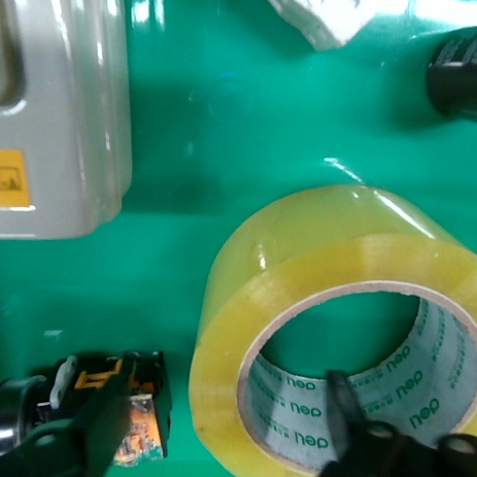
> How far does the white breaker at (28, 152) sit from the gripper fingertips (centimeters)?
roughly 11.7 cm
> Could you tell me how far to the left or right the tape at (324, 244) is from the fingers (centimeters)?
2.9 cm right
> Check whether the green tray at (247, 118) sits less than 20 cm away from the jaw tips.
yes
